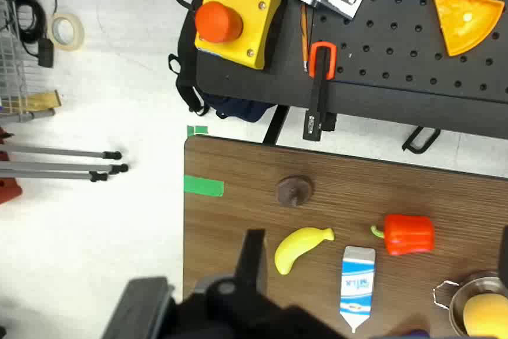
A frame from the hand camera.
What's the minimum gripper opening that fits around the carton? Tell me briefly. Probably around 4.2 centimeters.
How long is the carton, measured along its longest visible side? Answer in a sentence. I'd say 11.3 centimeters.
